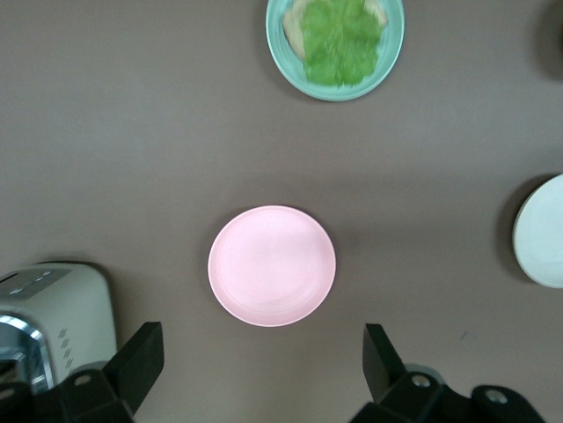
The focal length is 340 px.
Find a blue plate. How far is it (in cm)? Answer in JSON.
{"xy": [290, 65], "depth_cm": 49.2}
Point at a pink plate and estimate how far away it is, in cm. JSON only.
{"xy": [273, 259], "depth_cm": 55.2}
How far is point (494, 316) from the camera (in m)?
0.611
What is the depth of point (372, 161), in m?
0.540
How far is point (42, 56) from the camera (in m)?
0.473
